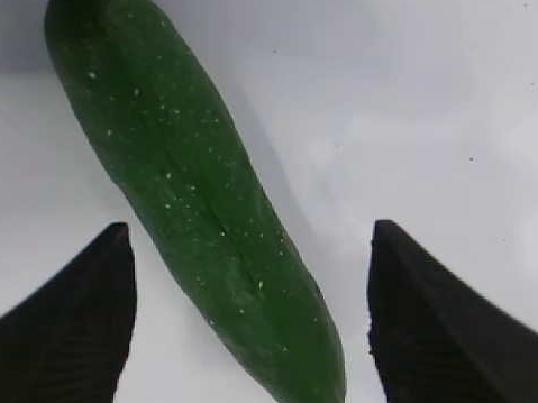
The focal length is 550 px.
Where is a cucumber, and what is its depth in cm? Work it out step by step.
Pixel: (149, 110)
Opposite edges: (146, 230), (253, 169)
Size in the image = sqrt((253 - 146)**2 + (230 - 169)**2) = 123 px
Physical size ~ 3.9 cm
Depth = focal length * physical size / size in the image = 550 * 3.9 / 123 = 17.4 cm
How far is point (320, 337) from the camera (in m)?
0.180
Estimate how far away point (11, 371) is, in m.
0.068
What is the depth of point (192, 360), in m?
0.210
